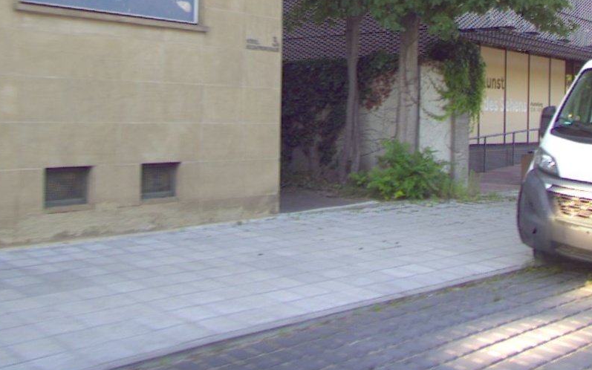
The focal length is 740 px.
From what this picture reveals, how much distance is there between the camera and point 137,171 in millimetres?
8186

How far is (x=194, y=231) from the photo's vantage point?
328 inches

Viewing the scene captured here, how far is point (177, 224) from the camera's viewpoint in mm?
8668

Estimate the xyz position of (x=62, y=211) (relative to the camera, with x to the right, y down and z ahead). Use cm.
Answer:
(-243, 27, 754)

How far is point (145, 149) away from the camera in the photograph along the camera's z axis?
8264mm

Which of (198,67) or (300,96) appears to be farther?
(300,96)

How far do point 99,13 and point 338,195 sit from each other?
552 centimetres

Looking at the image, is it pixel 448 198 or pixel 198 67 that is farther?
pixel 448 198

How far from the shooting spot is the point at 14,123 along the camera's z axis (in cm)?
705

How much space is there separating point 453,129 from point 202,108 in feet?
19.8

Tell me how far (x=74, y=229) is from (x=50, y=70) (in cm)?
161

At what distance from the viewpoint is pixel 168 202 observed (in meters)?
8.58

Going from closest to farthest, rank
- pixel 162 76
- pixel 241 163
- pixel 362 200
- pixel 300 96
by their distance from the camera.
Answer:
pixel 162 76, pixel 241 163, pixel 362 200, pixel 300 96

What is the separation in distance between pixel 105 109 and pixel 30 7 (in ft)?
4.36

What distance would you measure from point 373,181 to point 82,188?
537cm

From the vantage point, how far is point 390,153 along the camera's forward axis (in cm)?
1211

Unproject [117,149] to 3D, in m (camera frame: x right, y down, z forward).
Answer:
(-1.97, -0.37, 7.99)

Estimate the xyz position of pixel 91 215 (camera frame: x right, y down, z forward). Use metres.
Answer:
(-2.19, 0.31, 7.81)

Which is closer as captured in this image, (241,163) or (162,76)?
(162,76)

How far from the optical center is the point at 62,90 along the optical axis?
7427 millimetres

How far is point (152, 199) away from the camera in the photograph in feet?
27.6

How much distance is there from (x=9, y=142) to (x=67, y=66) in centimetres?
98

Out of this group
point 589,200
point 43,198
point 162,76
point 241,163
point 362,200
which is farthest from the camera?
point 362,200
